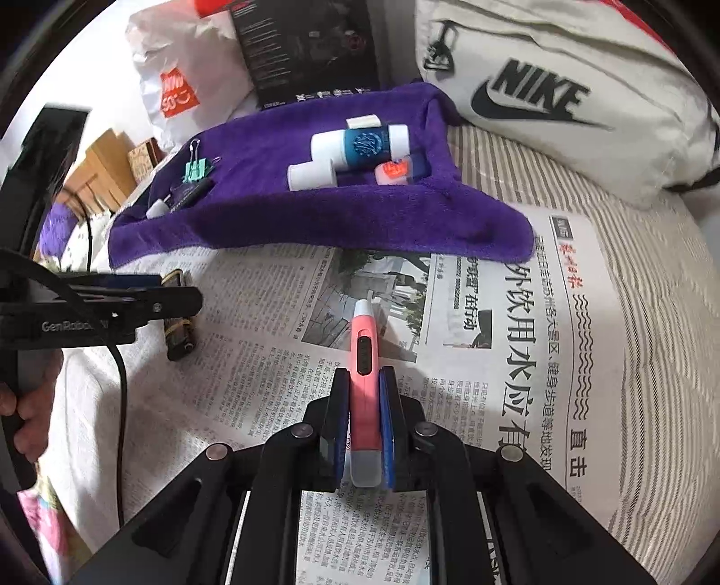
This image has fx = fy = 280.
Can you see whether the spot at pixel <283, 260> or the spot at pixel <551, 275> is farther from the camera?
the spot at pixel <283, 260>
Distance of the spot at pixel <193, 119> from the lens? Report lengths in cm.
about 31.2 cm
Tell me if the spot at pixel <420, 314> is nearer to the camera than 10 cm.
no
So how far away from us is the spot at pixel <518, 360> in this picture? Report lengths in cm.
about 11.8 cm
